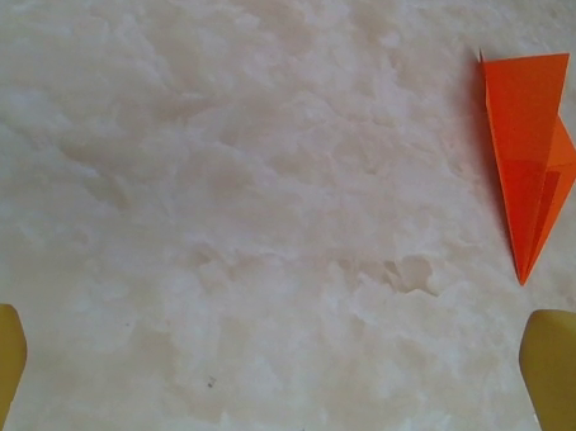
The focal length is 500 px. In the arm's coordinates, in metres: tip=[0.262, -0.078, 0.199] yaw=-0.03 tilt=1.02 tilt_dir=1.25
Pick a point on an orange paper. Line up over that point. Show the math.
Orange paper: at (539, 162)
Where the gripper would land: (111, 385)
Error right in the picture ≈ 0.300 m
Error up in the picture ≈ 0.166 m
Picture right, in the arm's axes = (cos(yaw), sin(yaw)) = (cos(-0.03), sin(-0.03)) = (1.000, -0.030)
Picture up, in the arm's axes = (-sin(yaw), cos(yaw)) = (0.030, 1.000)
Move = error right × picture right + error up × picture up = 0.300 × (1.000, -0.030) + 0.166 × (0.030, 1.000) = (0.305, 0.157) m
Target = tip + move = (0.262, -0.078) + (0.305, 0.157) = (0.567, 0.079) m
Length of the move = √(0.305² + 0.157²) = 0.343 m
Already lined up (within 0.02 m)? 0.343 ≥ 0.02, so no
